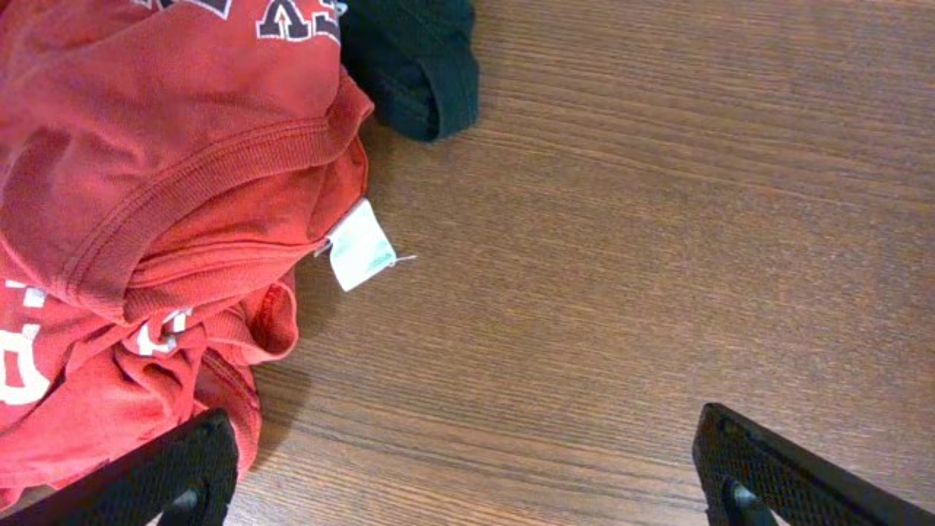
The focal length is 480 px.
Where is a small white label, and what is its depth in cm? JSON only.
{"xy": [361, 249], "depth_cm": 24.4}
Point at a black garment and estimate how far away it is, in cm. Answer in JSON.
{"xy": [406, 57], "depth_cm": 23.3}
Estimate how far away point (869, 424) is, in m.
0.212
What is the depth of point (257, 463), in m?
0.238
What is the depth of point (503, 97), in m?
0.250
